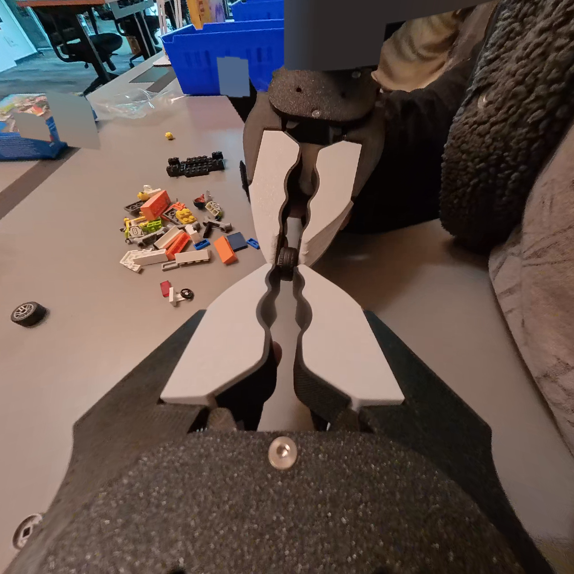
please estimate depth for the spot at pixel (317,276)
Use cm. 11.5
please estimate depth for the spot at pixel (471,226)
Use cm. 20.4
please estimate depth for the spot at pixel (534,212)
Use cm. 15.5
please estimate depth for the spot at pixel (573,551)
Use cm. 12.0
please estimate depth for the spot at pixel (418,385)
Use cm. 6.7
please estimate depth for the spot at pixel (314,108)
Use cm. 15.8
